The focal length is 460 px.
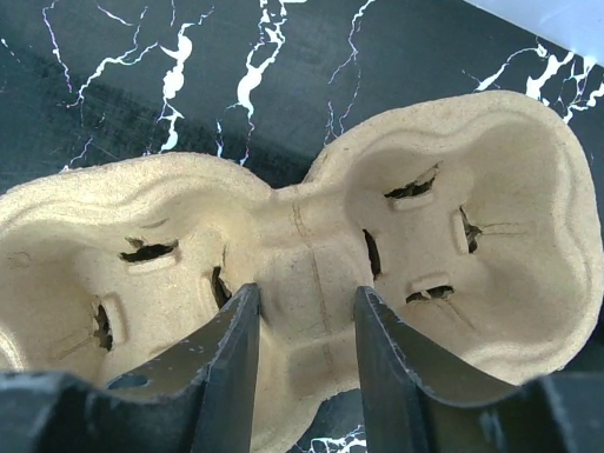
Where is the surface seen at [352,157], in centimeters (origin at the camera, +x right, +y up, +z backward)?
(1.6, 2.2, -14.5)

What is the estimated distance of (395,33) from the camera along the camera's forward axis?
0.22 m

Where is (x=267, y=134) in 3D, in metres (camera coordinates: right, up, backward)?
(-0.016, 0.043, -0.218)

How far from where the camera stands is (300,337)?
14.4 cm

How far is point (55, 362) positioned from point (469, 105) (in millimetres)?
157

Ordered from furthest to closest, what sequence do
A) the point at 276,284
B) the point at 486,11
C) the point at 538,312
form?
the point at 486,11 > the point at 538,312 > the point at 276,284

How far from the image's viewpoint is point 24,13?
20.4cm

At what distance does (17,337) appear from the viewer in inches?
5.41

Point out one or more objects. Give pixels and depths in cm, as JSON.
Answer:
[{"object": "brown pulp cup carrier", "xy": [497, 206], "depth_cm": 17.7}]

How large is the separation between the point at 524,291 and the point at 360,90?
11.7 centimetres

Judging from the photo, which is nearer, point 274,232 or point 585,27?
point 274,232

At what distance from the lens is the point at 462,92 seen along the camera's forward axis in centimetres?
22.7

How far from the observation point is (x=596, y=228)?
0.15 meters

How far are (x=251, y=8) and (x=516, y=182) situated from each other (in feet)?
0.46

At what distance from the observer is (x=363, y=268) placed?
0.477ft

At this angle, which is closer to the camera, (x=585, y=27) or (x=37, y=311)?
(x=37, y=311)

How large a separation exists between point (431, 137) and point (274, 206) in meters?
0.06

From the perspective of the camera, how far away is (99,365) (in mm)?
164
